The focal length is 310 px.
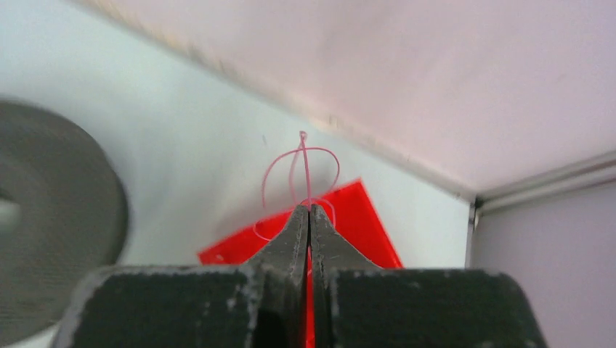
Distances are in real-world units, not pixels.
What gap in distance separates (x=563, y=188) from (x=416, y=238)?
0.687 feet

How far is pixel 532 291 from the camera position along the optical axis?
41.8 cm

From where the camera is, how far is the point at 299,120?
1.448ft

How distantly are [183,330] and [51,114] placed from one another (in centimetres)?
32.5

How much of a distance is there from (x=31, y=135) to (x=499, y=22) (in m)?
0.42

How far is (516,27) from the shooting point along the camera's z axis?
0.922 feet

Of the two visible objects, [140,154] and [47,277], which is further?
[140,154]

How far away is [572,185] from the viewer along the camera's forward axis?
0.41 meters

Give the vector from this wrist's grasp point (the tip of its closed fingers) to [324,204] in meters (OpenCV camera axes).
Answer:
(0.015, 0.015, 0.187)

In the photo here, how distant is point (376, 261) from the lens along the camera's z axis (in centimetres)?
34.8

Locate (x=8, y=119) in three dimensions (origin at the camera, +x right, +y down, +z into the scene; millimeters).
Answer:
(-248, -45, 254)

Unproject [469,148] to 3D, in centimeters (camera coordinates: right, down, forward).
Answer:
(22.7, -3.9, 44.3)

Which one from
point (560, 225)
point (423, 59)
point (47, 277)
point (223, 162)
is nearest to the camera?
point (47, 277)

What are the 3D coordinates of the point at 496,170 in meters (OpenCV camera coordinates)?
(0.282, -0.007, 0.471)

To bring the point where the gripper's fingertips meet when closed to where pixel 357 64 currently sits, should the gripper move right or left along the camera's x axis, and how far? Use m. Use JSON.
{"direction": "right", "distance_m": 0.056}

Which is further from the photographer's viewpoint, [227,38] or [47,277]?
[227,38]

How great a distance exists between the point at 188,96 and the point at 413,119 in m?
0.29

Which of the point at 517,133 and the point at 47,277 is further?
the point at 517,133

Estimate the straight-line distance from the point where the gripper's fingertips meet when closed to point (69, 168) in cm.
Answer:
22.9

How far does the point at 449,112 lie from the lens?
394 millimetres

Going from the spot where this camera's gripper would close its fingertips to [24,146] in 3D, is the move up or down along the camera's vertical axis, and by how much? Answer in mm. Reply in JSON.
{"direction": "up", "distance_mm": 40}

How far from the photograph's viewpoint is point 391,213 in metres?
0.45

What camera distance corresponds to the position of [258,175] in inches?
15.37

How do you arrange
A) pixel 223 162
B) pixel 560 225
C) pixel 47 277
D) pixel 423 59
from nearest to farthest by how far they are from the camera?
pixel 47 277
pixel 423 59
pixel 223 162
pixel 560 225

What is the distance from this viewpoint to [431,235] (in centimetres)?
45.9

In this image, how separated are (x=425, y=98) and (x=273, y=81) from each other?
202mm

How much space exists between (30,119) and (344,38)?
11.88 inches
